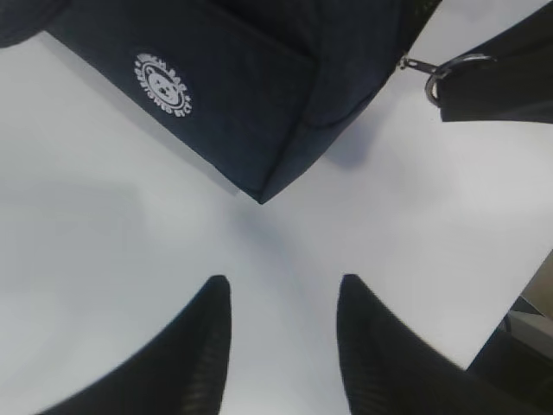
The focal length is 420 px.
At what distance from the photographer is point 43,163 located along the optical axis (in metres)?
0.266

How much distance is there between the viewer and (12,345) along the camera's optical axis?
0.808 feet

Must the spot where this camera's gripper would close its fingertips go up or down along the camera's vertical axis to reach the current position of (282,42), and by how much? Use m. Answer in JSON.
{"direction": "up", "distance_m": 0.086}

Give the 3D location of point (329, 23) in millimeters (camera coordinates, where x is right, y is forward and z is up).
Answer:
(17, 137, 54)

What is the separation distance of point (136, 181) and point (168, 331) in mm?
195

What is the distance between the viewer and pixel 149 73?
190 millimetres

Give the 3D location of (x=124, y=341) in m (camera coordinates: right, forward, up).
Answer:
(-0.088, 0.250, -0.086)

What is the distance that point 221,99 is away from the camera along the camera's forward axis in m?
0.179

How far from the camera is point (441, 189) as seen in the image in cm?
27.7

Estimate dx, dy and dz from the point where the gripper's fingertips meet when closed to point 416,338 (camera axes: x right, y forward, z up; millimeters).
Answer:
(24, -37, 7)

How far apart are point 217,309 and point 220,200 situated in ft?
0.568

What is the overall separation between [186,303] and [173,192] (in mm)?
68

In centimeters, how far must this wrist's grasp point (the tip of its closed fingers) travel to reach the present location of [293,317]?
14.3

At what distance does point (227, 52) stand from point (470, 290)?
210mm

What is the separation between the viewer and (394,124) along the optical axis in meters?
0.283

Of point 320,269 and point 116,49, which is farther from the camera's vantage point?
point 320,269

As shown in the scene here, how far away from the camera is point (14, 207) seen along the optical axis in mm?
260

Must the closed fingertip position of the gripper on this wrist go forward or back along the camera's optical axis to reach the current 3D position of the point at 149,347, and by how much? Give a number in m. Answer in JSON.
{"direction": "back", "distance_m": 0.039}

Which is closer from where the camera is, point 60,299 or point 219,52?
point 219,52

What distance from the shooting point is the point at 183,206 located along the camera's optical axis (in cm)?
26.5

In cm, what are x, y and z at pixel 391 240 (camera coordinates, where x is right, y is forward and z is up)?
(7.3, 26.9, -3.0)

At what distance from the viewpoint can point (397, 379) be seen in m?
0.070

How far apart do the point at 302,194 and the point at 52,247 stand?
0.509ft

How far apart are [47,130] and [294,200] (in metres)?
0.161

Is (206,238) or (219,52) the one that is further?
(206,238)
